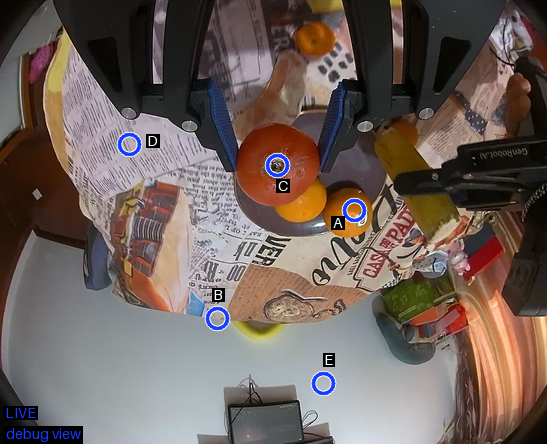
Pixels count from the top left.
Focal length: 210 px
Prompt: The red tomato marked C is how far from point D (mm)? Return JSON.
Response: {"estimate_mm": 208}

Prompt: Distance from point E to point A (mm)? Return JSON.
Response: {"estimate_mm": 1273}

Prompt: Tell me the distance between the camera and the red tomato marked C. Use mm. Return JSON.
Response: {"estimate_mm": 103}

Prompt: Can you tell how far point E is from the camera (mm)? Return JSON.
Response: {"estimate_mm": 979}

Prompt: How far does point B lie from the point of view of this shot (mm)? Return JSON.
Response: {"estimate_mm": 528}

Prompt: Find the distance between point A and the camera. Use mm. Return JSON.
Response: {"estimate_mm": 245}

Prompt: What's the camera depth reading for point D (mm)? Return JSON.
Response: {"estimate_mm": 194}

